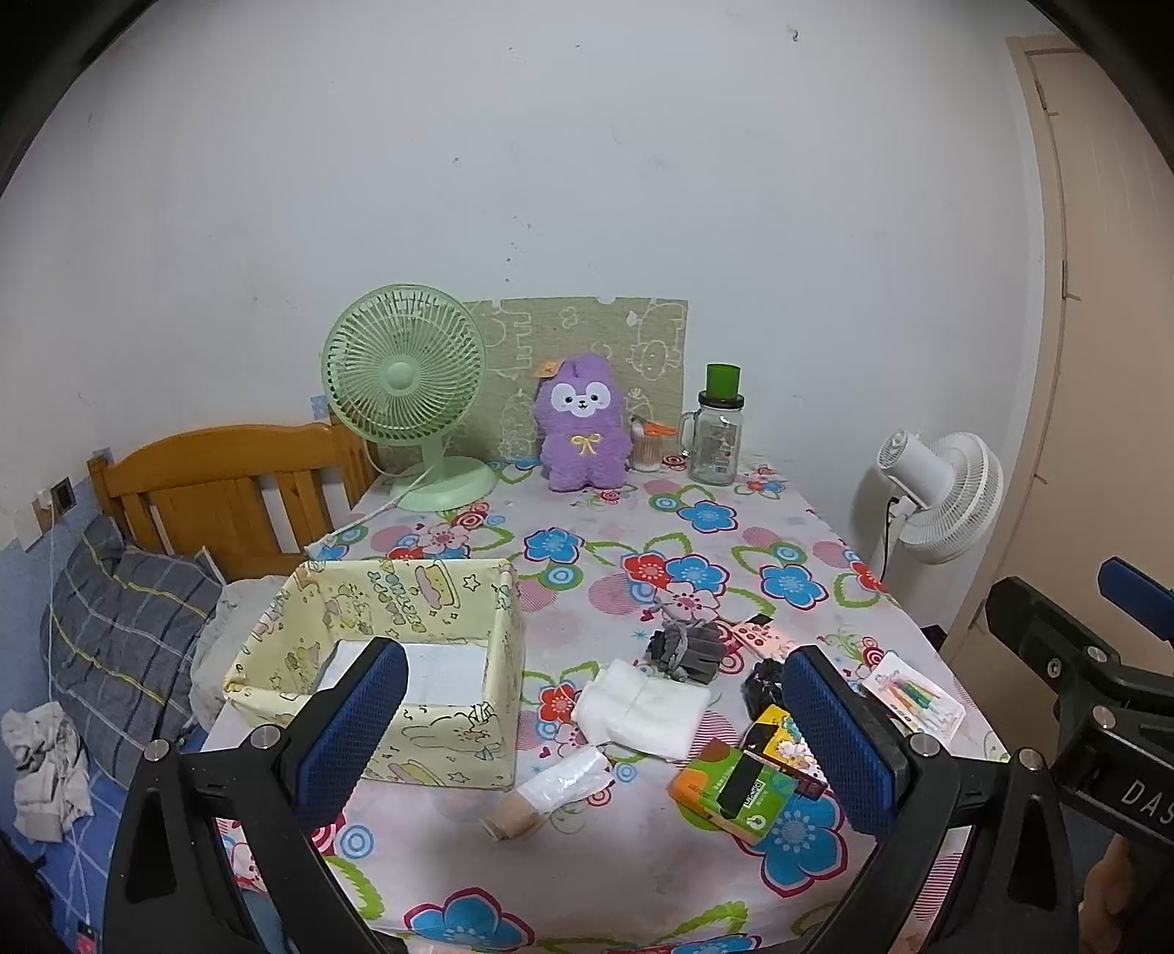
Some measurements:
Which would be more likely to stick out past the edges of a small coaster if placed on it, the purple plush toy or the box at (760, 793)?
the purple plush toy

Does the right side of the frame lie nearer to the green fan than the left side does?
no

